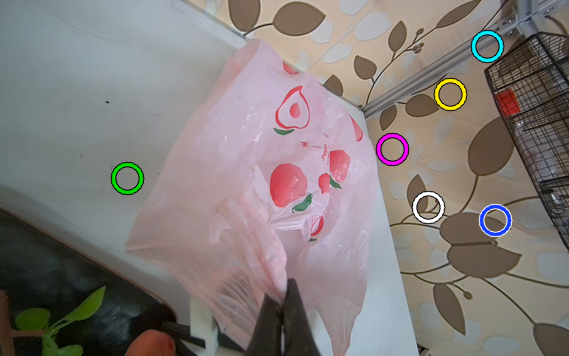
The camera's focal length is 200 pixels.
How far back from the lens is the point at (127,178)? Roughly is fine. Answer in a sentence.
Along the camera's viewing axis, the point at (127,178) is 0.24 m out.

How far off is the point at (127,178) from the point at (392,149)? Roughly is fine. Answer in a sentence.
The 3D distance between the point at (392,149) and the point at (127,178) comes to 0.74 m.

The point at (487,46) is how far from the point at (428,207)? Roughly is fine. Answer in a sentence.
The segment joining the point at (428,207) and the point at (487,46) has a length of 0.43 m.

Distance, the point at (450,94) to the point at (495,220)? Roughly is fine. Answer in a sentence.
From the point at (450,94) to the point at (495,220) it is 0.35 m.

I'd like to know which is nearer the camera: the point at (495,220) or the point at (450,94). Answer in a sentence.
Between the point at (495,220) and the point at (450,94), the one that comes first in depth is the point at (495,220).

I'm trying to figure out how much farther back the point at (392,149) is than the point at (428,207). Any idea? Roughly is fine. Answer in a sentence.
The range offset of the point at (392,149) beyond the point at (428,207) is 0.10 m.

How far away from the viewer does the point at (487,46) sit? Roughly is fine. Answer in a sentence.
The photo places the point at (487,46) at a depth of 0.52 m.

